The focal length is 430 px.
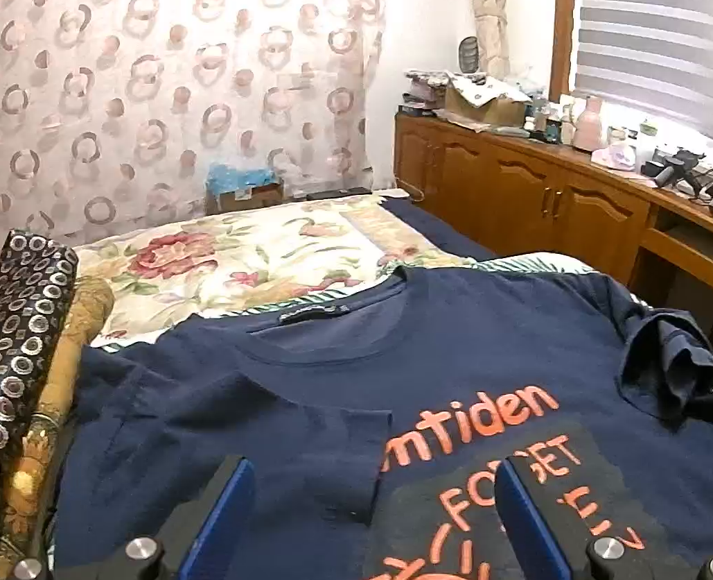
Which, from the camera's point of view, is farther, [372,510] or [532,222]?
[532,222]

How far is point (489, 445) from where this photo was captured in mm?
224

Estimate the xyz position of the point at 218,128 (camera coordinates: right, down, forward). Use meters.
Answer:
(-0.652, -0.783, 1.853)

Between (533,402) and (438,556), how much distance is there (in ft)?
0.413

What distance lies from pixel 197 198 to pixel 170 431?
1.930 meters

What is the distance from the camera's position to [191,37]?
5.237 ft

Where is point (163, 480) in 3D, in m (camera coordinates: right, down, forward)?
(-0.104, 0.096, 0.191)

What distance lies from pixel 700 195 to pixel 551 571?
149.6 centimetres

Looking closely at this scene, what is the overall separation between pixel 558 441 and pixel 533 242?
4.826 feet

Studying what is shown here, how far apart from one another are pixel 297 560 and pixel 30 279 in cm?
28.2

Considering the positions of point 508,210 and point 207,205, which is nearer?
point 508,210

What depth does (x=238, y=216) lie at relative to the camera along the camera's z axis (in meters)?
1.373

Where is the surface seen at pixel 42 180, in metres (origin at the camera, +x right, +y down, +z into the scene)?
(-1.440, -0.561, 1.529)

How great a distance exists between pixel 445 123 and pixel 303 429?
1914mm

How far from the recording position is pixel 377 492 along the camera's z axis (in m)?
0.197

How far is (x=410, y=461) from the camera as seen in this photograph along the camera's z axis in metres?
0.212

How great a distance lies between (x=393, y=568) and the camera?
6.31 inches

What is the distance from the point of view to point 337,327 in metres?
0.329

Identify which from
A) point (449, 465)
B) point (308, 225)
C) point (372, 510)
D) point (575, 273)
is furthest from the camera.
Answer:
point (308, 225)

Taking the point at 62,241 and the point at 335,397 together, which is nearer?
the point at 335,397

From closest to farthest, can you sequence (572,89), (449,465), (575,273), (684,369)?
1. (449,465)
2. (684,369)
3. (575,273)
4. (572,89)

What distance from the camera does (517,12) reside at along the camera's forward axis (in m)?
1.734

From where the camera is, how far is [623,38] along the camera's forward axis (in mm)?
1331
